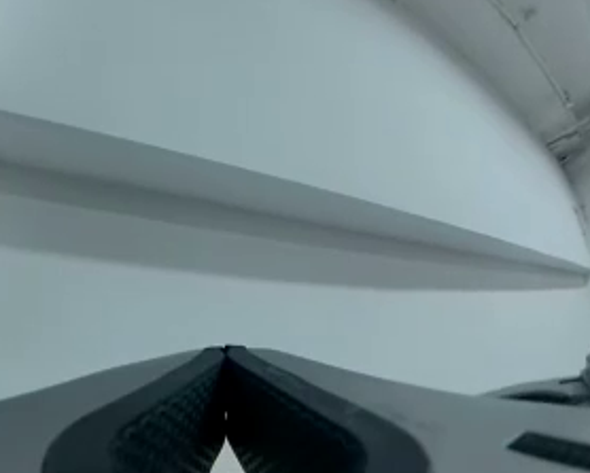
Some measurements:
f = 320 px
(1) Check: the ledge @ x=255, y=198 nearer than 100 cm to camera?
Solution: yes
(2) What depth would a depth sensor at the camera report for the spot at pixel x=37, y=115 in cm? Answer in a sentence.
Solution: The spot at pixel x=37, y=115 sits about 31.5 cm away.
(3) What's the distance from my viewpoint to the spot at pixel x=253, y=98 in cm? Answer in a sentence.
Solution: It's roughly 58.0 cm from the lens.
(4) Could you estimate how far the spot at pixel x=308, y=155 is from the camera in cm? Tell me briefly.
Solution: Maybe 61.8 cm.
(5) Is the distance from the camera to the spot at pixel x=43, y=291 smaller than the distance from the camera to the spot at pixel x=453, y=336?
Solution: yes
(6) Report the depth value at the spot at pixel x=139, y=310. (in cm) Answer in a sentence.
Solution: It's about 47.8 cm away.
